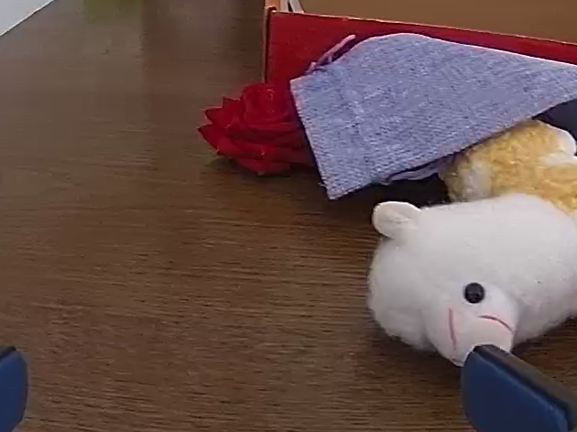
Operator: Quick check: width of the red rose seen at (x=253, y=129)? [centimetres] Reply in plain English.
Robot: My estimate is 4.6 cm.
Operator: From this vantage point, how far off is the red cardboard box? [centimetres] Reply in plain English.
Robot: Looks like 36.5 cm.
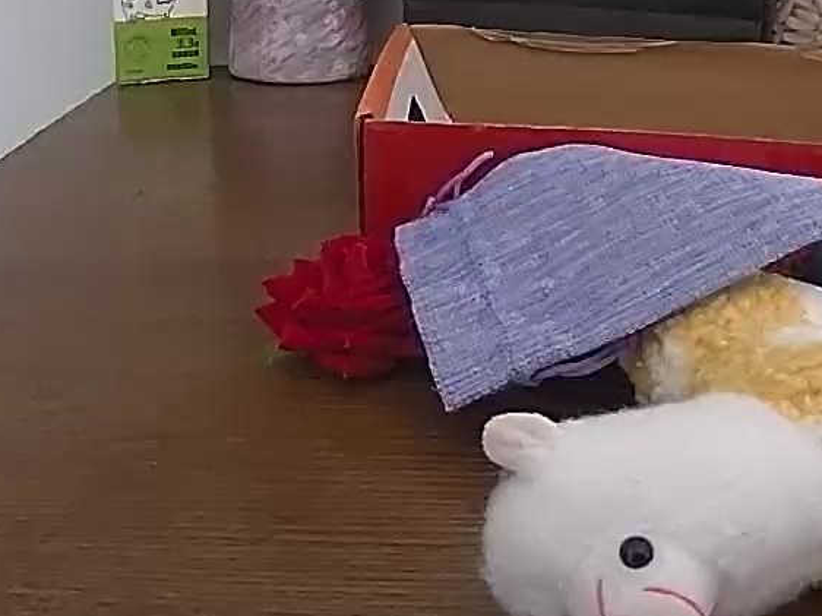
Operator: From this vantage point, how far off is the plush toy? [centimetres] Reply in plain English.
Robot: Looks like 23.1 cm.
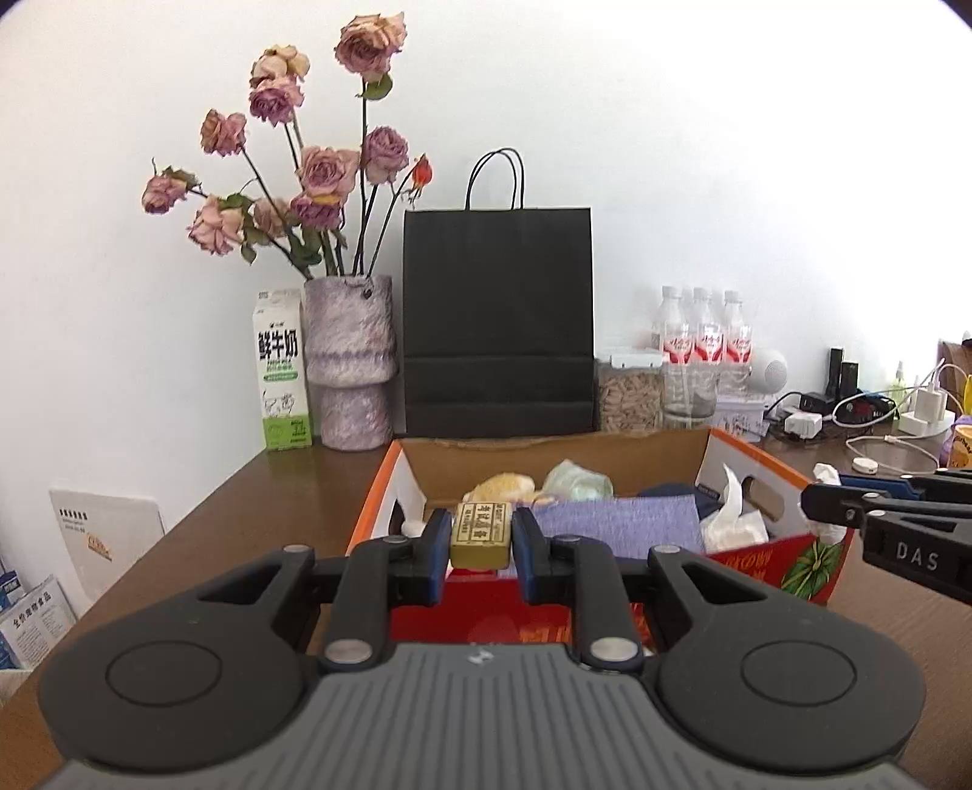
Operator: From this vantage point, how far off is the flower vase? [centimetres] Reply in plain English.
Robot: Looks like 58.8 cm.
